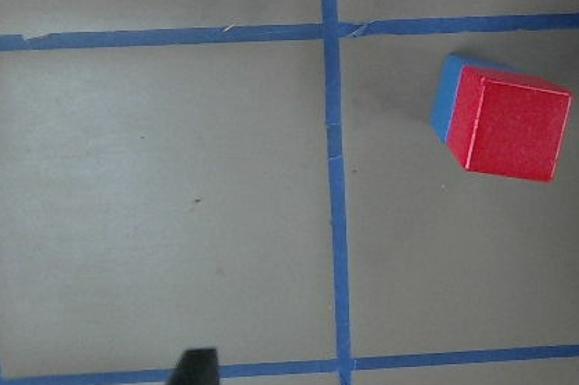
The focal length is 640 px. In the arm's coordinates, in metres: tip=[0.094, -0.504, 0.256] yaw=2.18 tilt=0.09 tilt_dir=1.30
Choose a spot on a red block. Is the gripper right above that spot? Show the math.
Red block: at (509, 114)
Spot straight below the gripper: (359, 143)
Gap right in the image ≈ 0.072 m
Gap up in the image ≈ 0.033 m
Image right, in the arm's axes = (cos(yaw), sin(yaw)) = (cos(2.18), sin(2.18)) = (-0.572, 0.820)
Image up, in the arm's axes = (-sin(yaw), cos(yaw)) = (-0.820, -0.572)
Move = gap right × image right + gap up × image up = 0.072 × (-0.572, 0.820) + 0.033 × (-0.820, -0.572) = (-0.068, 0.040) m
Target = tip + move = (0.094, -0.504) + (-0.068, 0.040) = (0.026, -0.464) m
Length of the move = √((-0.068)² + 0.040²) = 0.079 m
Lined up (within 0.02 m)? 0.079 ≥ 0.02, so no
